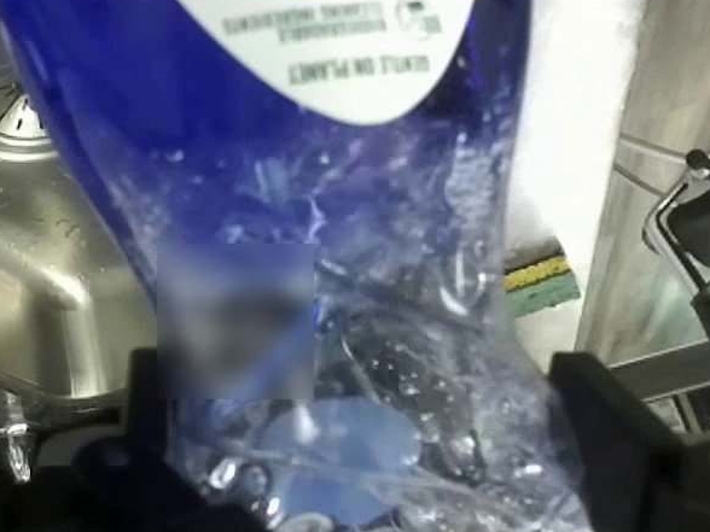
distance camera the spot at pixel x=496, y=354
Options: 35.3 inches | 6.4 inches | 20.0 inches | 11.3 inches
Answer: 6.4 inches
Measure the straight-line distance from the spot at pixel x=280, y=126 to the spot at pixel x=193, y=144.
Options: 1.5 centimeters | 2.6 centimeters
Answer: 1.5 centimeters
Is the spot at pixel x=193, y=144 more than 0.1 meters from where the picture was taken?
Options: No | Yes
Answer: Yes
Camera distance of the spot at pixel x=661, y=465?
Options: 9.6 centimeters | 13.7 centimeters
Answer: 13.7 centimeters
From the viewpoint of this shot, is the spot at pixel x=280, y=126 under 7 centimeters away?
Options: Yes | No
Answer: No
